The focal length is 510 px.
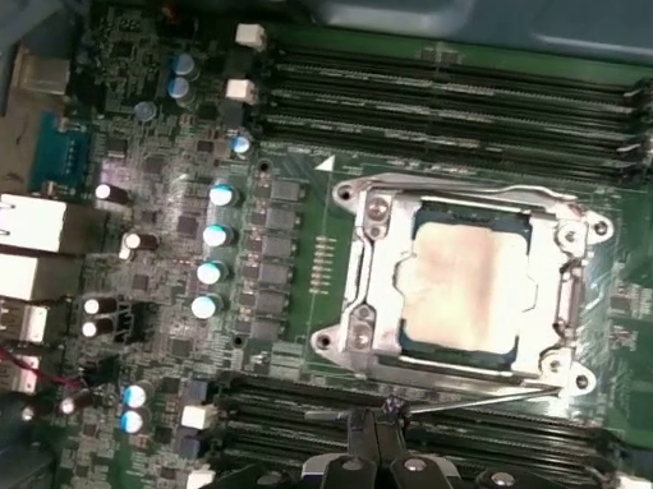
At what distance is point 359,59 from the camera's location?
190 millimetres

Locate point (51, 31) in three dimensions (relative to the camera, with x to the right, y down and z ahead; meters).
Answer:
(-0.101, -0.078, 0.186)

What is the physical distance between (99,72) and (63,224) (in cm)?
6.9

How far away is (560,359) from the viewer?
17.7 centimetres

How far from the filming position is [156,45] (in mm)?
200

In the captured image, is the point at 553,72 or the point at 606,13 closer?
the point at 606,13

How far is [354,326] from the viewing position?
0.607ft

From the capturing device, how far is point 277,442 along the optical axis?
7.40 inches

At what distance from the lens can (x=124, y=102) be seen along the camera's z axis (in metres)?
0.200

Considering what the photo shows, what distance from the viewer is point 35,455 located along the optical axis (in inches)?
7.60

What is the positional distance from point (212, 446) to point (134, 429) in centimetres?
3.1

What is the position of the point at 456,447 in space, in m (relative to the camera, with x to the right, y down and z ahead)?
(0.047, 0.073, 0.182)

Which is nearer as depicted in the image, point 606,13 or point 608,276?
point 606,13

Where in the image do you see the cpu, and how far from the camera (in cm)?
(468, 290), 17.9 cm

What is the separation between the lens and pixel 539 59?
186 mm

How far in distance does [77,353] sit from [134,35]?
127mm

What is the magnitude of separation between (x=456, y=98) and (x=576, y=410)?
4.83 inches
